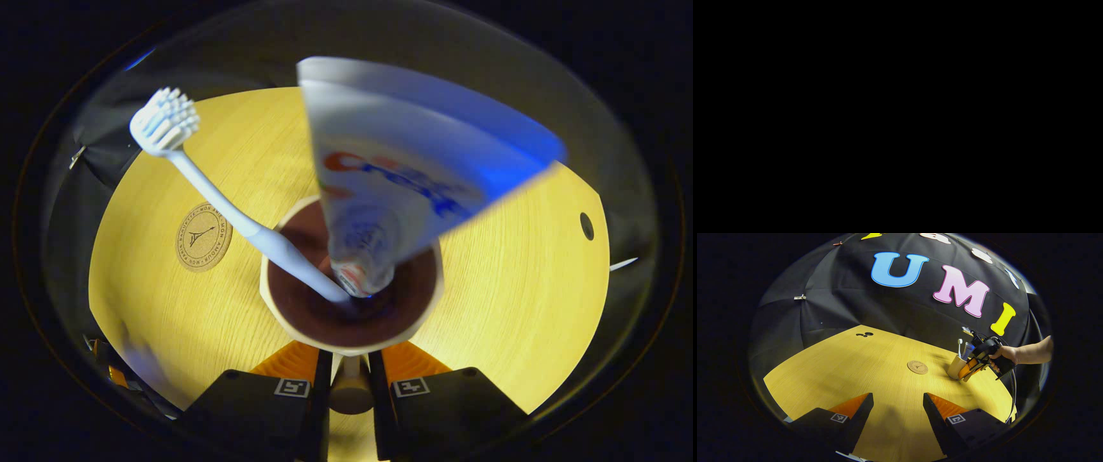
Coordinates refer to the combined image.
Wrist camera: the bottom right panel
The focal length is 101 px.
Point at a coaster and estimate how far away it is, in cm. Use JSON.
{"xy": [917, 367], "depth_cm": 39.6}
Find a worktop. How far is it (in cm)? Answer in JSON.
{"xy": [862, 369], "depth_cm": 30.1}
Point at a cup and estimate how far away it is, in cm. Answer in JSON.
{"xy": [956, 367], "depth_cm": 36.4}
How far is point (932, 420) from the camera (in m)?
0.09
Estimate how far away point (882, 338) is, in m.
0.59
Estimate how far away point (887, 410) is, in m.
0.19
